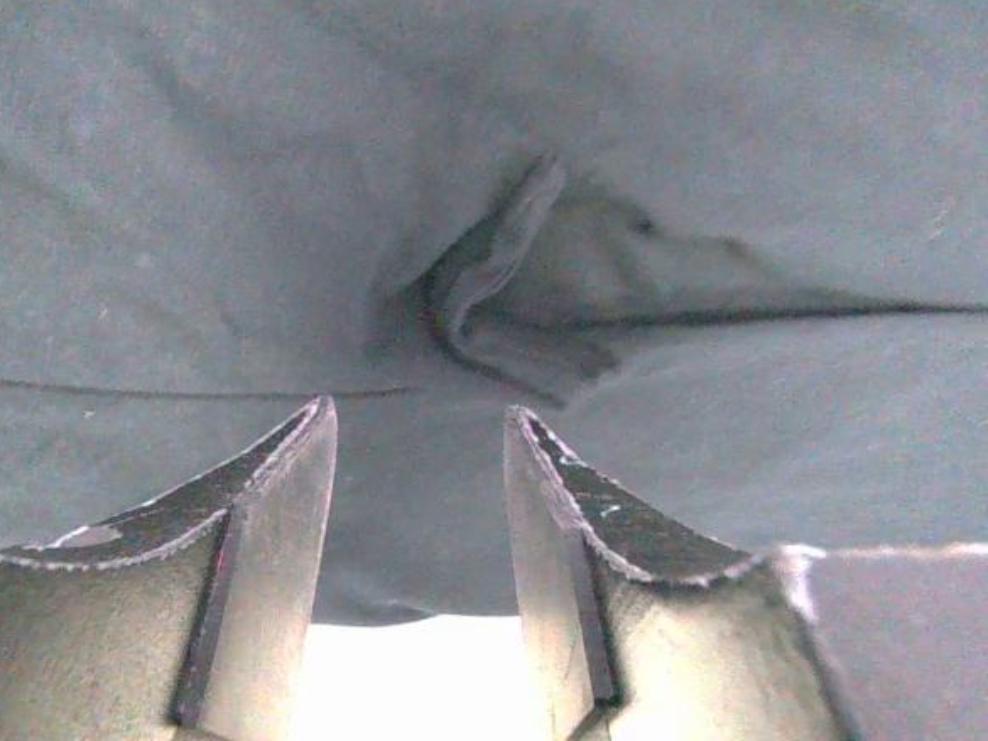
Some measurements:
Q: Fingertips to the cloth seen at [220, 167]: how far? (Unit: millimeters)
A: 96 millimetres from the fingertips.
